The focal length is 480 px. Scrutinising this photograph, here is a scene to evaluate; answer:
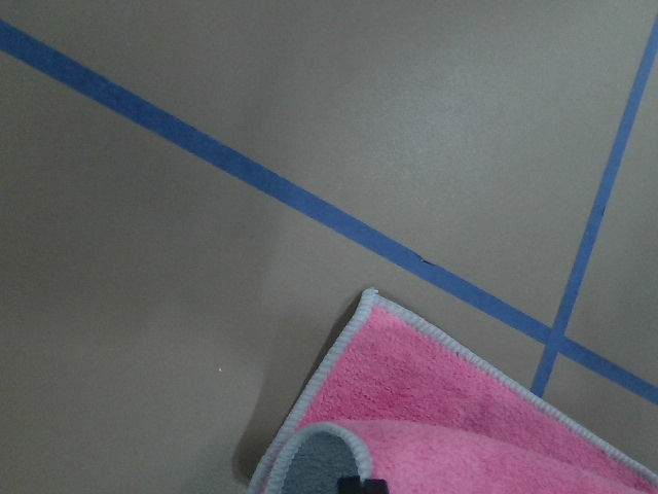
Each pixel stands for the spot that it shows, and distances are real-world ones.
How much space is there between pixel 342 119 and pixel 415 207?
56 millimetres

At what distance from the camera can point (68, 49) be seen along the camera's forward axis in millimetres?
186

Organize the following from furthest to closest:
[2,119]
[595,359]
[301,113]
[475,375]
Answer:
[595,359] → [475,375] → [301,113] → [2,119]

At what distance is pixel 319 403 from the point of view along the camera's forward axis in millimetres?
218

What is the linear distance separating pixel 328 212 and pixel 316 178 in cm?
1.7

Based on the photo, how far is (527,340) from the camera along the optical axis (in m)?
0.264

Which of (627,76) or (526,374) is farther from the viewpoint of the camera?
(627,76)

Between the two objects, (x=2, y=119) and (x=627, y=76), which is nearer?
(x=2, y=119)

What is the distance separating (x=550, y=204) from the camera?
27.0cm

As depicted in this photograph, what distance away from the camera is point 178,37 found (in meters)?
0.201

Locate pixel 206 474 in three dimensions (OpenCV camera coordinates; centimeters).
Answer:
(-5.2, 9.6, 20.3)

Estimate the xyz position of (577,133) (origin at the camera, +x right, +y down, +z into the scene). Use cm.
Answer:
(14.5, -6.7, 27.8)

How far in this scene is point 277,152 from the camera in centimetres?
21.5

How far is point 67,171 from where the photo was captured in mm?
186

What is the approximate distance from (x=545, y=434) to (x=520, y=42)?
218 millimetres

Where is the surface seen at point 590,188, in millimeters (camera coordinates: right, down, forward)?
(154, -35, 281)

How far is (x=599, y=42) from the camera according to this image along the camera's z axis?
0.285 m

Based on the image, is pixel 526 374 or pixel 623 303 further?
pixel 623 303

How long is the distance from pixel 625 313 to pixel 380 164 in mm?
184

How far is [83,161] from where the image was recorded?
0.188 m

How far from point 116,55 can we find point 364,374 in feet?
0.575

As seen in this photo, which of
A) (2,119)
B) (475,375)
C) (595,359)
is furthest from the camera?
(595,359)

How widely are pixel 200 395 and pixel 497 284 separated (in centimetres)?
16.0
